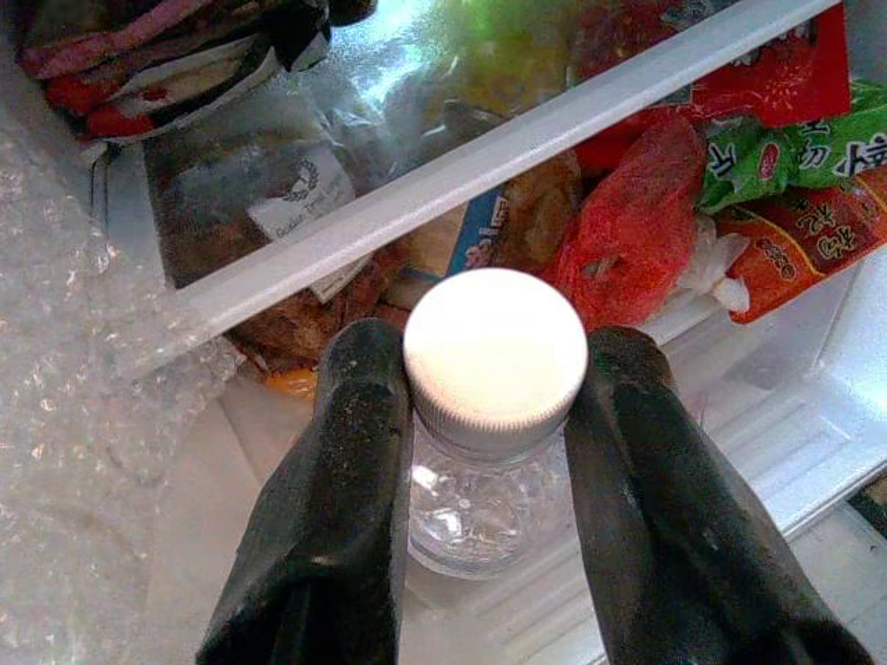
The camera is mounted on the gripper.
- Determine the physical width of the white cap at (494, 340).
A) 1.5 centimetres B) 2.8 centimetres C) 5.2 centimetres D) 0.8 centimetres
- B
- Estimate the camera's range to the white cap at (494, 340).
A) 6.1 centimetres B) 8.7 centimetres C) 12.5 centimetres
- B
